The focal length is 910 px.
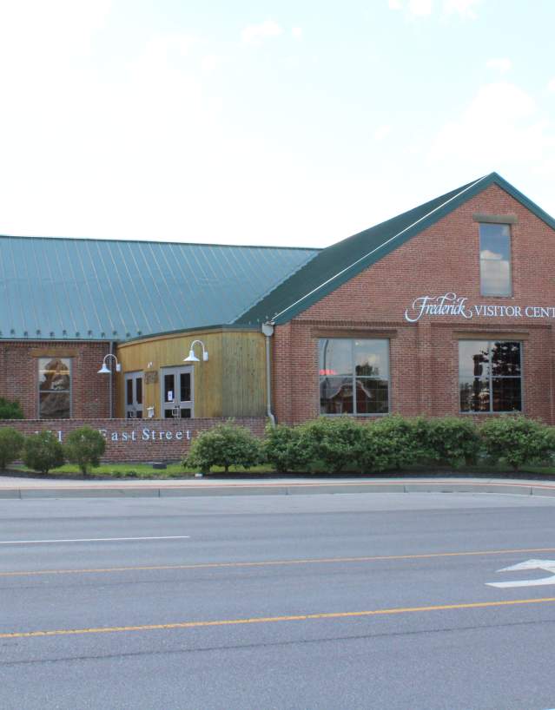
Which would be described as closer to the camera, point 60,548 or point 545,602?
point 545,602

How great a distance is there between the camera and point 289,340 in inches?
1068

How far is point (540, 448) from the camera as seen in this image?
964 inches

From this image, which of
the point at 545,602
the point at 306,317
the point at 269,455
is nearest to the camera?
the point at 545,602

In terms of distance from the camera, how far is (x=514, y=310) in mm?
30000

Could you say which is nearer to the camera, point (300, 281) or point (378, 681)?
point (378, 681)

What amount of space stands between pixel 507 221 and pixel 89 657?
26.2 metres

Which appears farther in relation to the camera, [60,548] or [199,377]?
[199,377]

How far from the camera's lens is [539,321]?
30.4 meters

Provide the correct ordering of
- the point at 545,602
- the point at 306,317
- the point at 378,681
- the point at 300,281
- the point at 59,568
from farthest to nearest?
the point at 300,281 → the point at 306,317 → the point at 59,568 → the point at 545,602 → the point at 378,681

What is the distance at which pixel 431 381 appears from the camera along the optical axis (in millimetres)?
28875

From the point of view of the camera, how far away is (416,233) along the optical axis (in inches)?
1149

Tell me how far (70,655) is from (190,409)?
69.6 feet

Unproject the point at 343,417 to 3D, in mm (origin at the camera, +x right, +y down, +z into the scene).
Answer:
(1831, 1746, 25172)

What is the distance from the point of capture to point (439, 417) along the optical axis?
28.3 m

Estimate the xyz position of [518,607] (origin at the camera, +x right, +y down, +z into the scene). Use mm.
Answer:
(2182, 2281, 8203)

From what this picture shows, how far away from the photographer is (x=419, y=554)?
11.2 meters

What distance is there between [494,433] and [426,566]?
49.5 ft

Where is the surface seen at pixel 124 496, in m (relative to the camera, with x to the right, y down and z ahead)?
(-3.27, 3.04, 19.41)

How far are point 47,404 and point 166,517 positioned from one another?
17.6 meters

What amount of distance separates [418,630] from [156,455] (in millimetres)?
18408

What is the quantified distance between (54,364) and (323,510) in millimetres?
17435

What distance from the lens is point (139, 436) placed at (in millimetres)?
25000
